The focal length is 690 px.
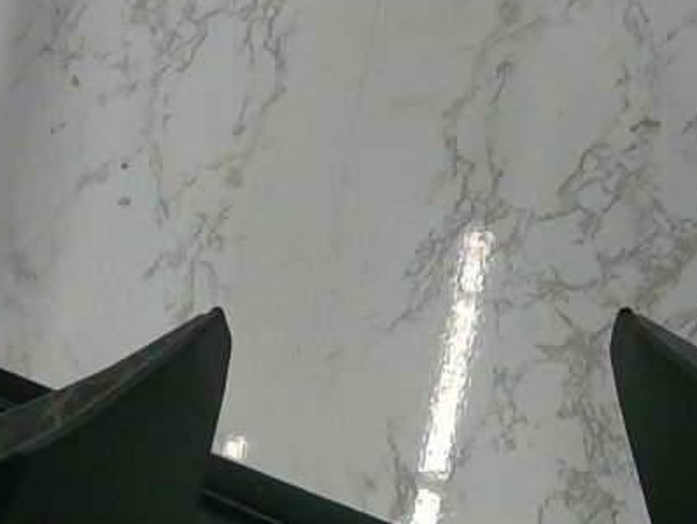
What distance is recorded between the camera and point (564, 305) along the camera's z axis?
32.9 cm

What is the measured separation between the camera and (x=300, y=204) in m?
0.409

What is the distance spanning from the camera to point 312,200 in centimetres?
40.5

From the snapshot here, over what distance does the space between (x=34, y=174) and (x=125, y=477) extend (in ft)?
1.566

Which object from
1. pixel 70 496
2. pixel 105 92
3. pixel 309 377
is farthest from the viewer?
pixel 105 92

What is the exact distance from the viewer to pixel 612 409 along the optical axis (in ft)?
1.039

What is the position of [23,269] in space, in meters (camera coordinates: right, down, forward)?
(-0.236, 0.004, 0.529)

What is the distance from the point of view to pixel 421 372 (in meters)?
0.367

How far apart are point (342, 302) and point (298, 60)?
14.8cm

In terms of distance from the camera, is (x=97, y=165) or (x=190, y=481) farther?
(x=97, y=165)

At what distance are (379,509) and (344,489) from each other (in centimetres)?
2.3

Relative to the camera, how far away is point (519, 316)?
0.341 m

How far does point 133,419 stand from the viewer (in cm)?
10.7

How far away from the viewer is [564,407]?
1.076 feet

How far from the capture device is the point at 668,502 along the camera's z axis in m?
0.113

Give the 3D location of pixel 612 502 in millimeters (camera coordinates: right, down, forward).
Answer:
(125, 114, 315)

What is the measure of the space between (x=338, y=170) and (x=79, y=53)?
240 mm

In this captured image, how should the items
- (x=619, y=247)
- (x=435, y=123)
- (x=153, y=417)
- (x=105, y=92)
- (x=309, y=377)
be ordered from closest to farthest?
(x=153, y=417)
(x=619, y=247)
(x=435, y=123)
(x=309, y=377)
(x=105, y=92)

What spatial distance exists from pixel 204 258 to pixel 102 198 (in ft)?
0.329

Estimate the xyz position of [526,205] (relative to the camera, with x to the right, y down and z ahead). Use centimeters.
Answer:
(9.1, -2.9, 34.1)

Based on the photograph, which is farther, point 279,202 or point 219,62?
point 219,62

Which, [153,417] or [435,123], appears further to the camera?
[435,123]

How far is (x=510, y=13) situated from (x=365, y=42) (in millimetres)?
87
